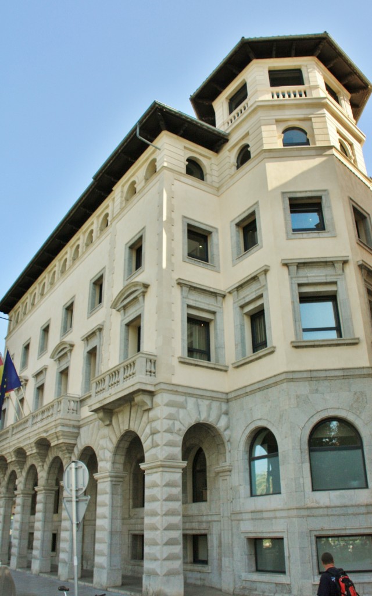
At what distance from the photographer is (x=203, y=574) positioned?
20.8 m

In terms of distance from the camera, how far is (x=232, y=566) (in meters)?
19.5

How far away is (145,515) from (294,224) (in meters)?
13.1

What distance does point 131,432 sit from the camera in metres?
22.4

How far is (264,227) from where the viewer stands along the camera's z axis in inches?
878

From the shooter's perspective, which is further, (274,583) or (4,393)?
(4,393)

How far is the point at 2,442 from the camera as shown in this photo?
117 ft

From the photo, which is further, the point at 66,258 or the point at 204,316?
the point at 66,258

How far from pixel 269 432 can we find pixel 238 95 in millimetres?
18223

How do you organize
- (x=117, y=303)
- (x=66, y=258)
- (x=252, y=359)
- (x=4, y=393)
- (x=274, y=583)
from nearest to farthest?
(x=274, y=583) < (x=252, y=359) < (x=117, y=303) < (x=4, y=393) < (x=66, y=258)

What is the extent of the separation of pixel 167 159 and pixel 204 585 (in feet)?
61.4

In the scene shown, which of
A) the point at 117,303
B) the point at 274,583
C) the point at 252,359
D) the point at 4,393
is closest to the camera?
the point at 274,583

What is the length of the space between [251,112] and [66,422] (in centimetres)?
1796

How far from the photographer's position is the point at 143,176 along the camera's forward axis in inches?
1082

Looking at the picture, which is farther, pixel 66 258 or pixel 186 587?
pixel 66 258

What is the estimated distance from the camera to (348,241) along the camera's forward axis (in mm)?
21203

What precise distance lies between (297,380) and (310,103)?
13.8 m

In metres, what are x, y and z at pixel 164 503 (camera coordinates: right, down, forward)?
(-0.76, 7.38, 18.80)

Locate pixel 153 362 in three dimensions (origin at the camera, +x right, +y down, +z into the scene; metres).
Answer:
(-1.32, 2.60, 21.00)

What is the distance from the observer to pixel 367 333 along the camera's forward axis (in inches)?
768

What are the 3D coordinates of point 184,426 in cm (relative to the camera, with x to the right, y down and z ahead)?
(-6, 496, 2025)

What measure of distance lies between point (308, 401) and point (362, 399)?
1881 mm

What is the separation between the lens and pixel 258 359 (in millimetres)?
20719
